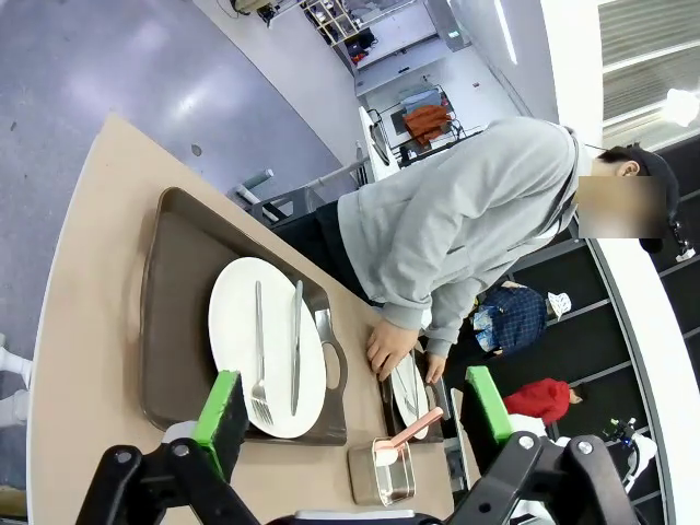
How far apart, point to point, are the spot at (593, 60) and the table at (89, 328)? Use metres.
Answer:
Around 3.67 m.
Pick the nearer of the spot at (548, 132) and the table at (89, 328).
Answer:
The table at (89, 328).
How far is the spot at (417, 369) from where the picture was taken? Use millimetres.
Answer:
Around 1148 mm.
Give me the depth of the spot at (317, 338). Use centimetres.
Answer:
Around 65 cm.
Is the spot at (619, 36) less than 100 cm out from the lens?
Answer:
No.
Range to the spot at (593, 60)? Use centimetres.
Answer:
Around 256 cm.
